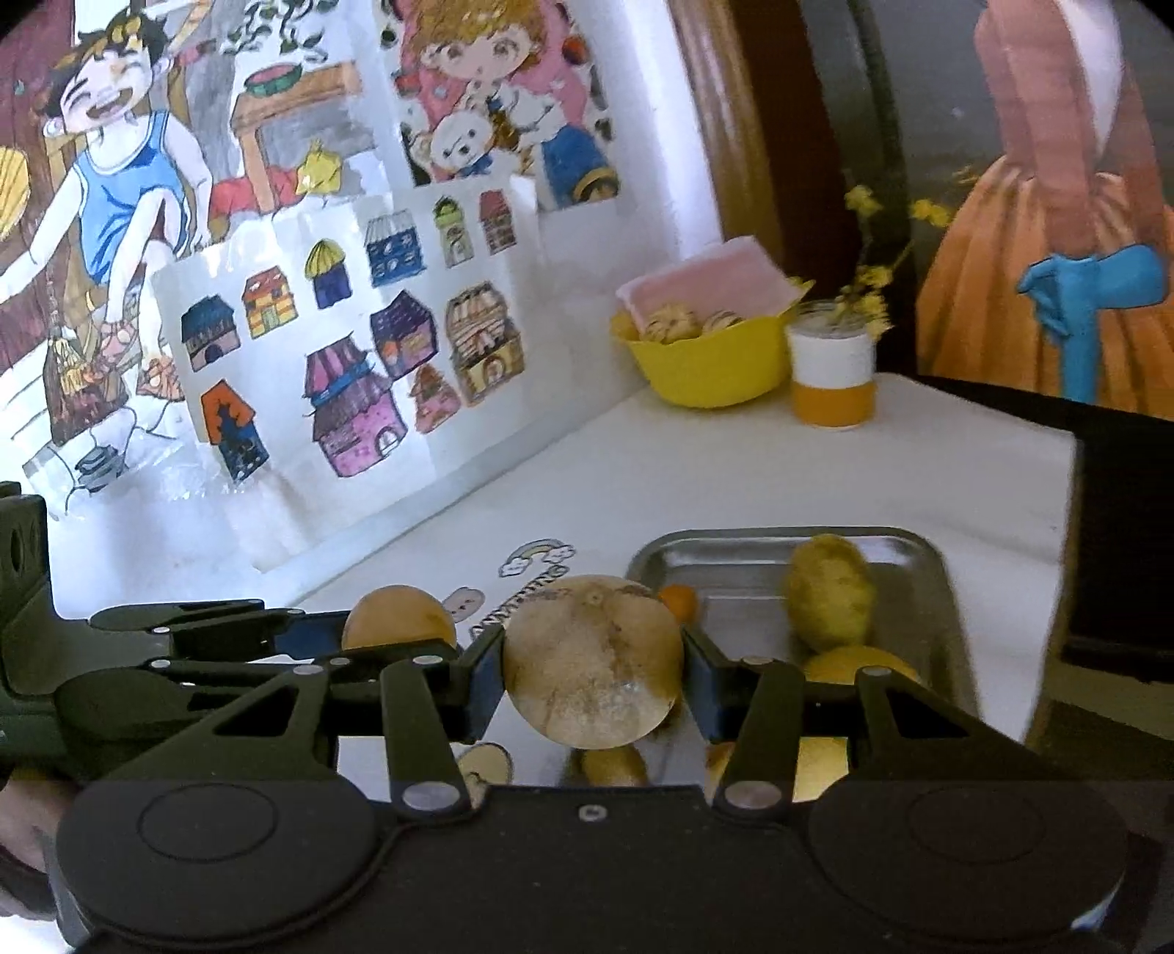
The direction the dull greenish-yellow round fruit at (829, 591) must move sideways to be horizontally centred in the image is left.
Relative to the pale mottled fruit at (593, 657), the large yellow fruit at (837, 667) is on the right in the image.
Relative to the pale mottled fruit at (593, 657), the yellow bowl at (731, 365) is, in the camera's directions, 5.1 inches right, 6.4 inches up and 14.7 inches forward.
